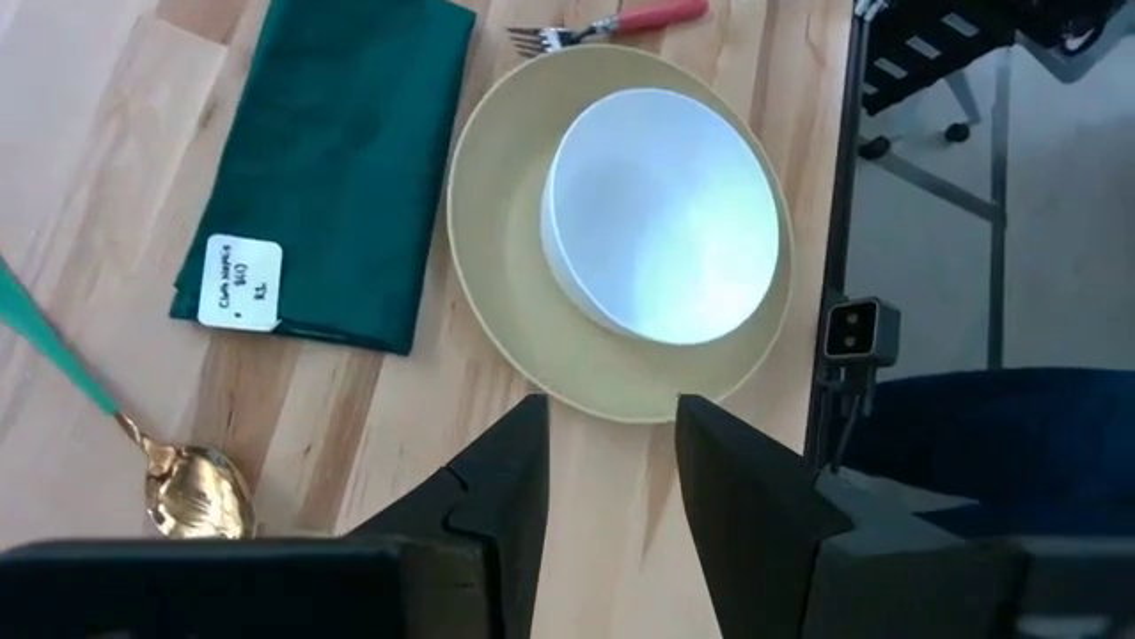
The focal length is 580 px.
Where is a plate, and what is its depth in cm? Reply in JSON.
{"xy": [621, 375], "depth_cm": 37.7}
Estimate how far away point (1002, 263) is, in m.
1.976
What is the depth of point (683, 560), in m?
0.388
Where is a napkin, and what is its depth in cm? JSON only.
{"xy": [337, 149], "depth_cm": 33.4}
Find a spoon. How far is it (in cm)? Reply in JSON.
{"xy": [199, 503], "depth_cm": 27.6}
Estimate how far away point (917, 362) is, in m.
1.746
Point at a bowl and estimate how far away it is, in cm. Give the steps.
Location: (660, 231)
Edge pixels: (634, 335), (690, 98)
Apparent size = √((690 - 634)² + (335 - 98)²) = 244 px
Physical size ≈ 15.6 cm
Distance = focal length · physical size / apparent size = 580 · 15.6 / 244 = 37.1 cm
